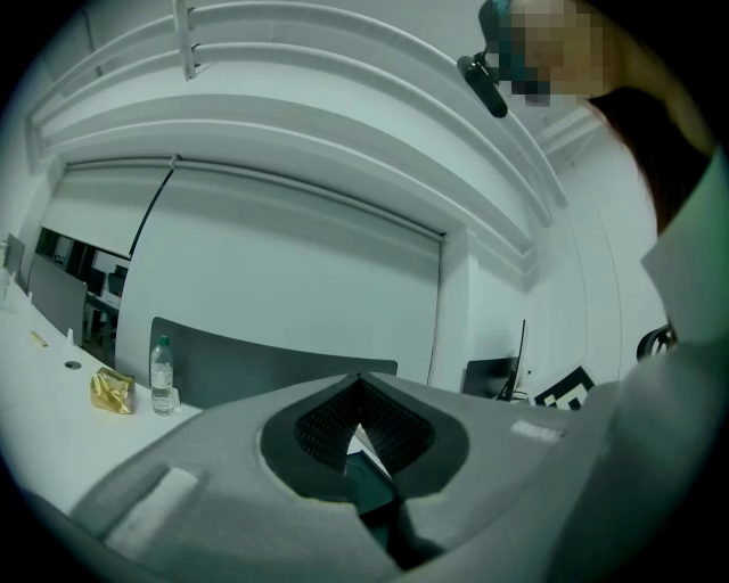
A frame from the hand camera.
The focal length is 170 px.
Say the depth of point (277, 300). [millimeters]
725 mm
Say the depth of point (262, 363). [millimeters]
429 mm
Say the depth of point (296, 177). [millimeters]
803 mm
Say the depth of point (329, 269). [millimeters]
831 mm
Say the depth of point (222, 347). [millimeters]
392 mm
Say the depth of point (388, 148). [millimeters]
781 mm
